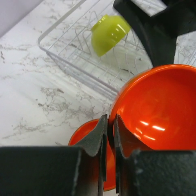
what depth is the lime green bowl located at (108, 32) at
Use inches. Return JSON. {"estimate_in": 13.6}
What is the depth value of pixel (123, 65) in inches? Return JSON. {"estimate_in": 17.1}
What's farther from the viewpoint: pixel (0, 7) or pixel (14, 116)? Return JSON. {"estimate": "pixel (0, 7)"}
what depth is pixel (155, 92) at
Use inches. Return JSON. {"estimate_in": 6.5}
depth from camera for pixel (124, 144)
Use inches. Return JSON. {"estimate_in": 3.1}
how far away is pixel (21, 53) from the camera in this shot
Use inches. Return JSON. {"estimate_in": 18.9}
